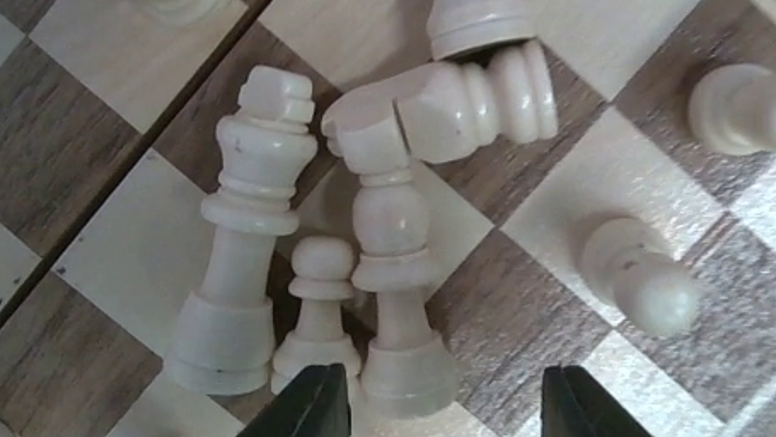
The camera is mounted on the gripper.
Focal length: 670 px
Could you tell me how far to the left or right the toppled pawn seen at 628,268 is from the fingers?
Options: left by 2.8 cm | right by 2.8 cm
right by 2.8 cm
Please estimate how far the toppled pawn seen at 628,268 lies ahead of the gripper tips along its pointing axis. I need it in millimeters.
16 mm
